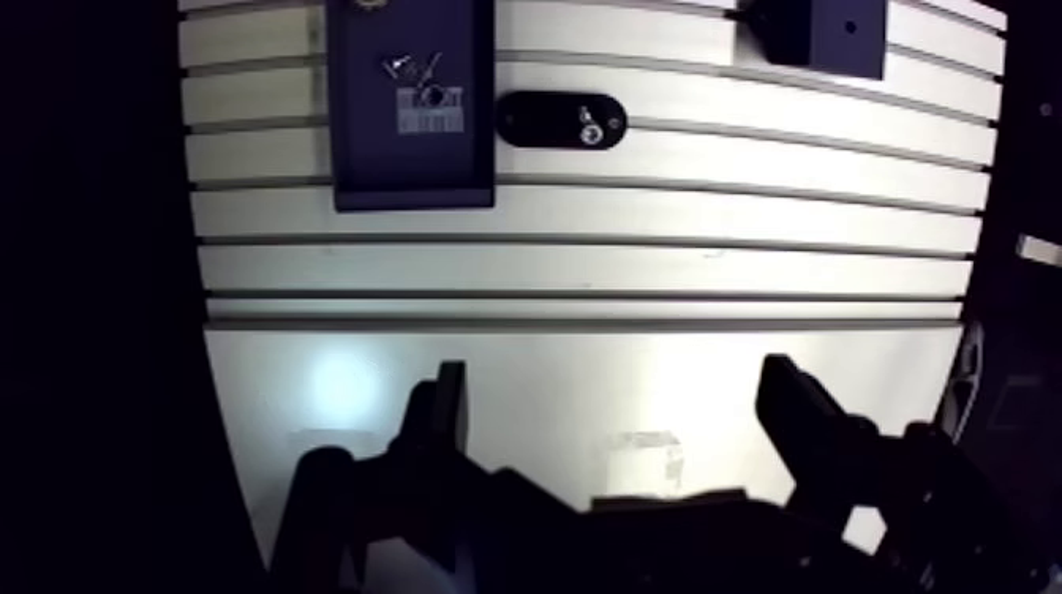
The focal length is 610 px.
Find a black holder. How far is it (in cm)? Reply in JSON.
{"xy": [538, 117], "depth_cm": 45.5}
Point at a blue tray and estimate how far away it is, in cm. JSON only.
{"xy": [413, 172], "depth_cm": 47.1}
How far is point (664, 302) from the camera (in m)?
0.53
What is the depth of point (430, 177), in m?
0.47
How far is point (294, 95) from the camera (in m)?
0.45
